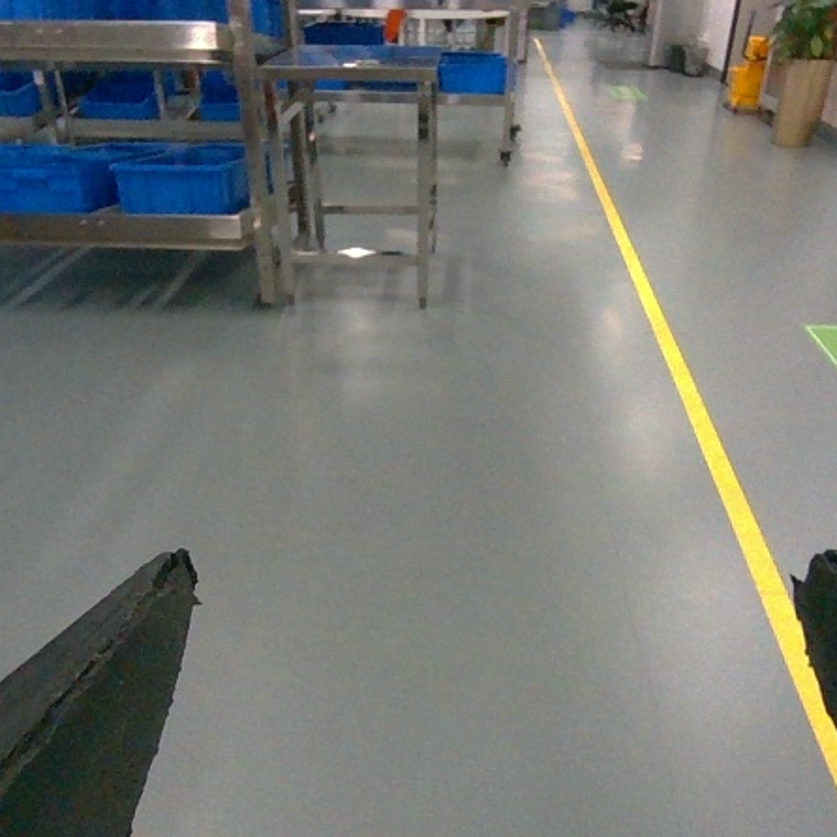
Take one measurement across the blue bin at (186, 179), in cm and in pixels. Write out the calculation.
Physical size ~ 39.2 cm
Edges: (117, 179), (246, 179)
Apparent size = 246 - 117 = 129 px
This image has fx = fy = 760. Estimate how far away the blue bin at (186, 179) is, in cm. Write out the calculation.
Depth = focal length * physical size / apparent size = 760 * 39.2 / 129 = 230.9 cm
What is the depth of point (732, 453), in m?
1.877
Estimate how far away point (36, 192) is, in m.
2.394
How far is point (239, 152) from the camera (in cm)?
271.0
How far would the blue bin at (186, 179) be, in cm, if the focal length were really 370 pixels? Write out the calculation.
Depth = focal length * physical size / apparent size = 370 * 39.2 / 129 = 112.4 cm
